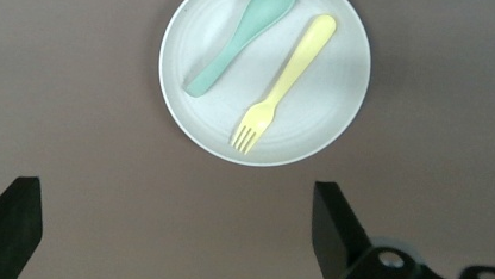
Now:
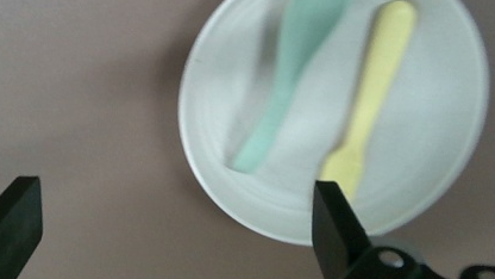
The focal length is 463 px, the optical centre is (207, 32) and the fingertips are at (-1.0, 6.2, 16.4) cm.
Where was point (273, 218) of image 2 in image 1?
[203, 134]
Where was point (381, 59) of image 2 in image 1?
[306, 50]
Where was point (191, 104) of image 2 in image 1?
[172, 38]
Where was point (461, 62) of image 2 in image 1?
[357, 70]
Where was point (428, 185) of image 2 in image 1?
[312, 146]
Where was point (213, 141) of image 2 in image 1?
[179, 68]
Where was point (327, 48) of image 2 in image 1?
[272, 30]
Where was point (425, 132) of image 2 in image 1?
[321, 111]
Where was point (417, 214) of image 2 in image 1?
[298, 161]
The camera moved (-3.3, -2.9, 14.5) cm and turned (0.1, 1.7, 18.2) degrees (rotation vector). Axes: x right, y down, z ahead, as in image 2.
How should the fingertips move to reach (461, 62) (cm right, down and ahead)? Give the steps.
In image 1: (357, 70)
Lens distortion: small
Without the rotation = (357, 70) rotated by (-0.1, -1.7, -18.2) degrees = (347, 24)
Parallax in x = 347 − 461 = -114 px
Pixels from centre = 347 − 207 = 140 px
Depth = (focal length × move right − pixels from centre × move ahead) ÷ parallax = (463 × (-3.3) − 140 × 14.5) ÷ (-114) = (-1527.9 − 2030) ÷ (-114) = -3557.9 ÷ (-114) = 31.2 cm
Right of the camera ≈ 17.3 cm
Down from the camera ≈ 2.0 cm
From the fingertips = (right, down, depth) − fingertips = (17.3, 2.0, 31.2) − (-1.0, 6.2, 16.4) = (18.3, -4.2, 14.8) cm
Would closing now pinch that exact spot? no
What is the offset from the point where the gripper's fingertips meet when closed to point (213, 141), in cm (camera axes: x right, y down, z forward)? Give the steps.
In image 1: (179, 68)
Lens distortion: small
Without the rotation = (179, 68) rotated by (-0.1, -1.7, -18.2) degrees = (178, 78)
Parallax in y = 78 − 141 = -63 px
Pixels from centre = 78 − 32 = 46 px
Depth = (focal length × move down − pixels from centre × move ahead) ÷ parallax = (463 × (-2.9) − 46 × 14.5) ÷ (-63) = (-1342.7 − 667) ÷ (-63) = -2009.7 ÷ (-63) = 31.9 cm
Right of the camera = (x − centre x) × depth ÷ focal length = (213 − 207) × 31.9 ÷ 463 = 0.4 cm
Down from the camera = (y − centre y) × depth ÷ focal length = (141 − 32) × 31.9 ÷ 463 = 7.5 cm
From the fingertips = (right, down, depth) − fingertips = (0.4, 7.5, 31.9) − (-1.0, 6.2, 16.4) = (1.4, 1.3, 15.5) cm
Would closing now pinch that exact spot? no
